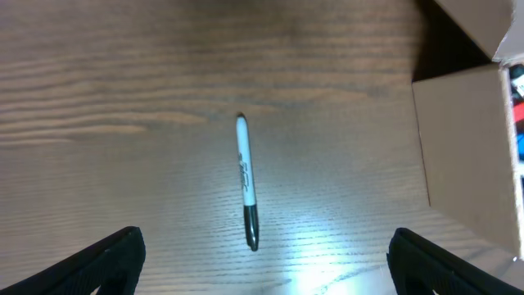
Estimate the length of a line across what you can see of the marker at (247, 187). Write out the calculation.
True size ≈ 14.3 cm
Endpoints: (240, 113), (254, 251)
Size in pixels = √((254 − 240)² + (251 − 113)²) = 139 px
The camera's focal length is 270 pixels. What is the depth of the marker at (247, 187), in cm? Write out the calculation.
Depth = focal length × true size / size in pixels = 270 × 14.3 / 139 = 27.8 cm
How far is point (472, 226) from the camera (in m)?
0.222
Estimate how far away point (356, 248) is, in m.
0.286
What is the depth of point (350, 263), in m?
0.288
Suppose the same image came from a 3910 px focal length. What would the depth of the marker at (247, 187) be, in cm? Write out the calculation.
Depth = focal length × true size / size in pixels = 3910 × 14.3 / 139 = 402.3 cm
